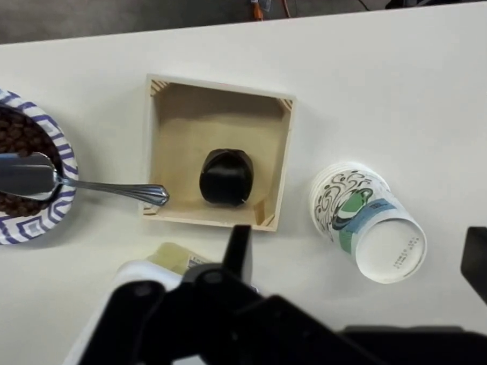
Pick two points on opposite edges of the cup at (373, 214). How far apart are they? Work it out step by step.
Real span ≈ 6.8 cm
Opposite edges: (341, 249), (393, 194)
Apparent span = √((393 − 341)² + (249 − 194)²) = 76 px
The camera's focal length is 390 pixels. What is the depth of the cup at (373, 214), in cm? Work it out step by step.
Distance = focal length × real span ÷ apparent span = 390 × 6.8 ÷ 76 = 34.9 cm
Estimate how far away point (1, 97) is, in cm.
34.8
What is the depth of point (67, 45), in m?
0.38
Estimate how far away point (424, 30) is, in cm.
40.6
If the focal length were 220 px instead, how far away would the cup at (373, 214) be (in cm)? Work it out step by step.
Distance = focal length × real span ÷ apparent span = 220 × 6.8 ÷ 76 = 19.7 cm
